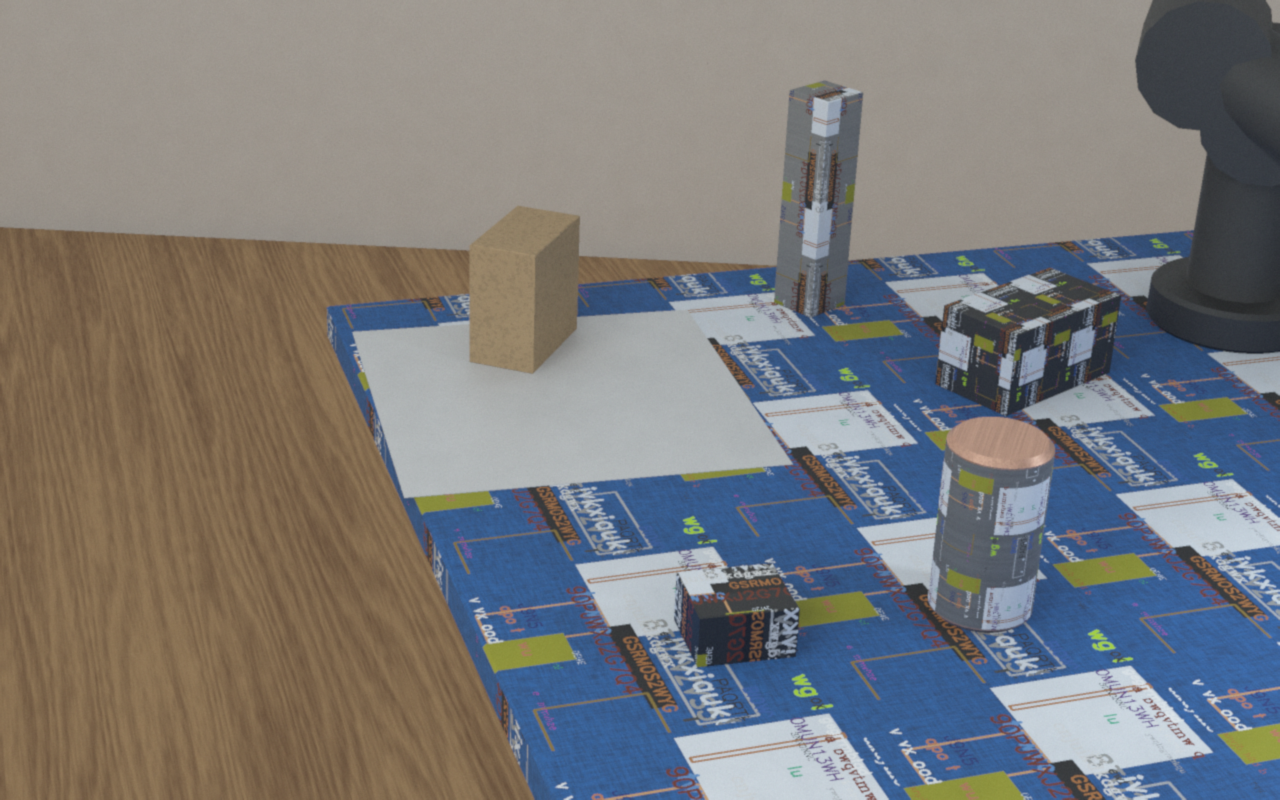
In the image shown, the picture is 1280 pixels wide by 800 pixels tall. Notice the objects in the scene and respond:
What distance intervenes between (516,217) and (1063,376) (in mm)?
446

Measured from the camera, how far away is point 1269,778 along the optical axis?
1.15m

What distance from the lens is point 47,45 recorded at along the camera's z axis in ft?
12.64

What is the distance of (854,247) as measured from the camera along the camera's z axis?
397.1 cm

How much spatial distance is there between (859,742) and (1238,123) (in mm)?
697

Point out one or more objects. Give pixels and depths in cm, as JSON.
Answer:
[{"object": "box", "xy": [1027, 340], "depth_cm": 153.9}]

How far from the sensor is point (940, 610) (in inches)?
50.56

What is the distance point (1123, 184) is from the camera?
3896 millimetres

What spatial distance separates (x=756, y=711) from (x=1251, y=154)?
2.316 ft

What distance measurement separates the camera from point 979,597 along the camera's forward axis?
4.144ft

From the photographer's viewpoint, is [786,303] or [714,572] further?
[786,303]

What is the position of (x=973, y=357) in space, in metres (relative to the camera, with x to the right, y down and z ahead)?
(0.255, -0.033, 1.566)

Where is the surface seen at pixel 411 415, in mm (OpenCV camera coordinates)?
(-170, 12, 1519)

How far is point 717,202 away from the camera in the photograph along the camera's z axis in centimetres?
394.1

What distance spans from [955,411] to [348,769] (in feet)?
3.85

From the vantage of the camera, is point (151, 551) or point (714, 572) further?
point (151, 551)

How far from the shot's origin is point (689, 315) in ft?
5.60

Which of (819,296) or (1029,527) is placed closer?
(1029,527)
